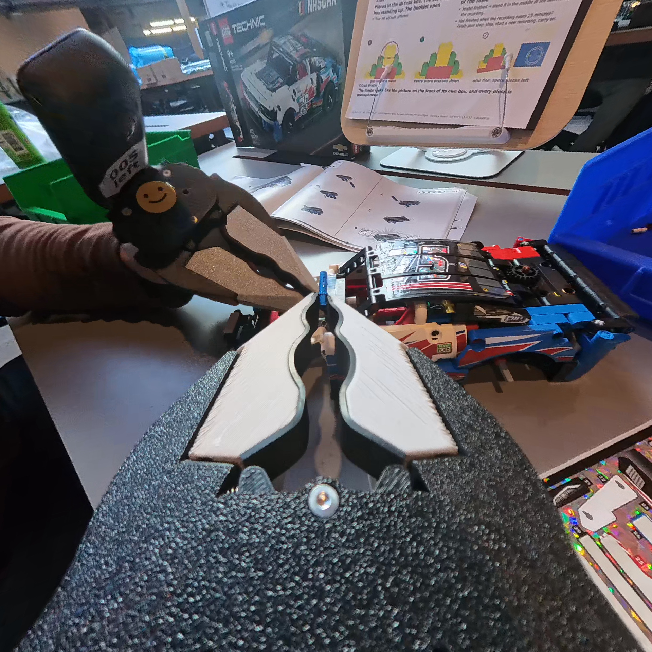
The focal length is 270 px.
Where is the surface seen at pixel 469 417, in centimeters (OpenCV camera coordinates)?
(3.8, 2.5, 7.3)

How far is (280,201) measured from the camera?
43.3 centimetres

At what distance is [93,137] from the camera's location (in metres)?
0.132

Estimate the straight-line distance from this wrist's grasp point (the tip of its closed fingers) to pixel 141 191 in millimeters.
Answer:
154

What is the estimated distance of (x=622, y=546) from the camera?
0.135 meters

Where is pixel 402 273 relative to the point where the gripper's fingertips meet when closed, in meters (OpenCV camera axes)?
(0.056, -0.024, 0.044)

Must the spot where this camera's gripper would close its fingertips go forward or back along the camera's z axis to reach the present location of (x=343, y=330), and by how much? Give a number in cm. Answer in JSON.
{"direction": "back", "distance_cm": 4.5}

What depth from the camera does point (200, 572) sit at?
0.043m

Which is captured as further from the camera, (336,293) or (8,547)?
(8,547)

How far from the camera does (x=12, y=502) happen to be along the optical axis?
25.9cm

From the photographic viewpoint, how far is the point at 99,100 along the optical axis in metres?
0.120

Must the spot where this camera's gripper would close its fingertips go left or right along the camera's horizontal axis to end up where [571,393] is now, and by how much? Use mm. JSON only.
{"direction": "right", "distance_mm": 171}

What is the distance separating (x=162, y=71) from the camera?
2.561 metres

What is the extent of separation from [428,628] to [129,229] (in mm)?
232

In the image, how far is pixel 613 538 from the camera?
138 millimetres

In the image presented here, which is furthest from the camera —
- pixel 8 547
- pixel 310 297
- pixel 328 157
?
pixel 328 157

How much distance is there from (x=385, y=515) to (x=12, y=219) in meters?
0.445

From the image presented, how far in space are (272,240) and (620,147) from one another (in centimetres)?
28.1

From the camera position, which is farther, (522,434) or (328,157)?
(328,157)

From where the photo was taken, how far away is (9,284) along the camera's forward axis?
280 mm

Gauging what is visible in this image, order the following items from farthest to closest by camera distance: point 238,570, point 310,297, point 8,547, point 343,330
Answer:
point 8,547
point 310,297
point 343,330
point 238,570

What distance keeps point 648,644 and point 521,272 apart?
0.632 ft

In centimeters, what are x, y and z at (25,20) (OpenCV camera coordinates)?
(-441.5, -449.0, 402.1)

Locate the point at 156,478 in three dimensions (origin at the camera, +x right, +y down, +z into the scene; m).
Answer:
(-0.036, 0.033, 0.059)

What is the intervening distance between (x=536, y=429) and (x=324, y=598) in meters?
0.196

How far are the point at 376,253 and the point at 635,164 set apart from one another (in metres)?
0.242

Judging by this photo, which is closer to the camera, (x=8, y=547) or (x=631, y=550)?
(x=631, y=550)
